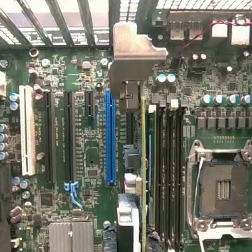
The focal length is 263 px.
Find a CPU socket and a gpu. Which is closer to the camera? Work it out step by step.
CPU socket: pixel (223, 189), depth ≈ 27.0 cm
Gpu: pixel (130, 228), depth ≈ 12.6 cm
Depths: 12.6 < 27.0
Closer: gpu
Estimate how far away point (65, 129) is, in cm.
26.2
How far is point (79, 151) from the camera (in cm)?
26.6
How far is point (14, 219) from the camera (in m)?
0.26
